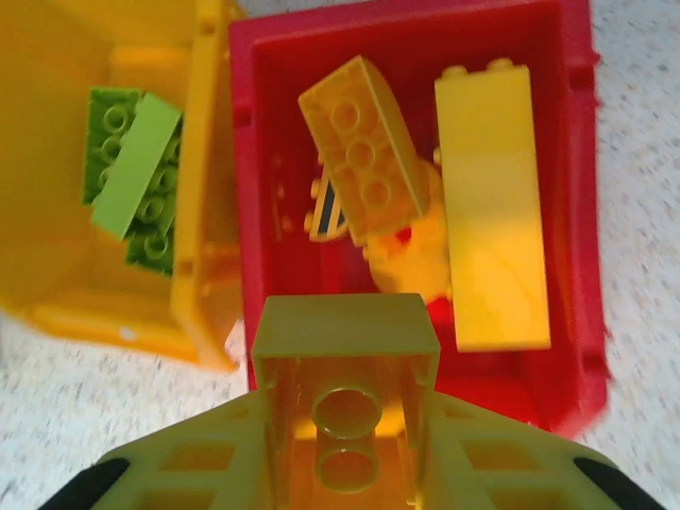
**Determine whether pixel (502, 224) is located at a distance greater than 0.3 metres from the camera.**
no

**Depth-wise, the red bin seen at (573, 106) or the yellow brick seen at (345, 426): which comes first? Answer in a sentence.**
Checking the red bin seen at (573, 106) against the yellow brick seen at (345, 426), the one with less depth is the yellow brick.

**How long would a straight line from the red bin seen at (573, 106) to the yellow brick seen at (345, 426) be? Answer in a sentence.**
Between the red bin seen at (573, 106) and the yellow brick seen at (345, 426), the distance is 0.118 metres.

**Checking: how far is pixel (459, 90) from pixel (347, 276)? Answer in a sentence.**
The segment joining pixel (459, 90) and pixel (347, 276) has a length of 0.108 metres.

